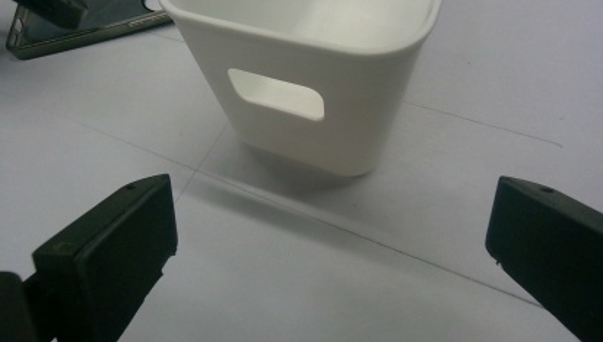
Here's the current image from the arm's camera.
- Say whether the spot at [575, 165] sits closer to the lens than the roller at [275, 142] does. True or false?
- I can't answer that: there isn't a roller in the photo.
- Give the pixel coordinates of the white bin.
- [313, 75]
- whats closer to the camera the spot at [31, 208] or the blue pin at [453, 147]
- The camera can't see the blue pin from here.
